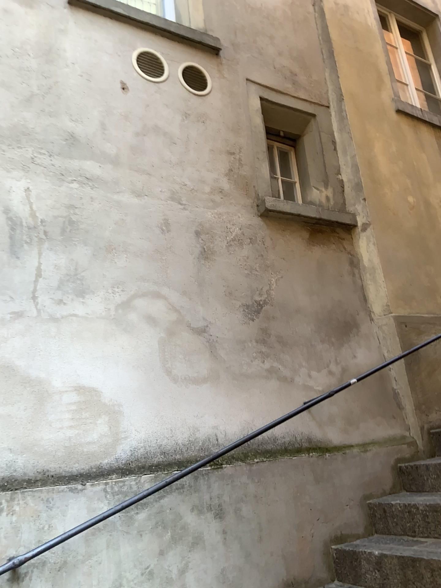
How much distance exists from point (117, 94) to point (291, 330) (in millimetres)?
1798

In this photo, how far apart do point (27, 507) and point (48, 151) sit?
1.77 meters

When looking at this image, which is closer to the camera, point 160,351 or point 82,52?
point 160,351

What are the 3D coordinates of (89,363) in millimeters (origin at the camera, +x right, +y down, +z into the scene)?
(-628, 336, 2342)

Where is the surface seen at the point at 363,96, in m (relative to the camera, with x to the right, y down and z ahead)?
(1.18, -1.63, 4.08)

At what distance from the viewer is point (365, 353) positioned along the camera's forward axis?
3.17m

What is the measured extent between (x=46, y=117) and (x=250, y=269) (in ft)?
4.79

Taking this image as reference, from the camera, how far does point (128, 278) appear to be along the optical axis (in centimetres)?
265

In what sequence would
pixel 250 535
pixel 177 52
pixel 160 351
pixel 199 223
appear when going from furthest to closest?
pixel 177 52, pixel 199 223, pixel 160 351, pixel 250 535

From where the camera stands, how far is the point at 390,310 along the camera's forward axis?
3.37 m

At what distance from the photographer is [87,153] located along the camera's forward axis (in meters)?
2.78

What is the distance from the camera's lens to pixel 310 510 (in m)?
2.48

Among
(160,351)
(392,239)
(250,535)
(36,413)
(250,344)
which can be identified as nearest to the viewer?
(36,413)

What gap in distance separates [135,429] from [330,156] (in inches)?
103

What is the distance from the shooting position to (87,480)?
207 cm

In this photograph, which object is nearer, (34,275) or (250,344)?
(34,275)

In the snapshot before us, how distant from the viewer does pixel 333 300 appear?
3301mm

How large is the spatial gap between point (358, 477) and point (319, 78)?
10.2 feet

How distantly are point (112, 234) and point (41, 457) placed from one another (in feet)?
3.96

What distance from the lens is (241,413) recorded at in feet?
8.54

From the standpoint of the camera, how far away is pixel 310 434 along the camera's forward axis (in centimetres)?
272

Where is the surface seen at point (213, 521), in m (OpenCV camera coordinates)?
(-0.04, 1.04, 2.23)

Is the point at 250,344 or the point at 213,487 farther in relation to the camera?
the point at 250,344
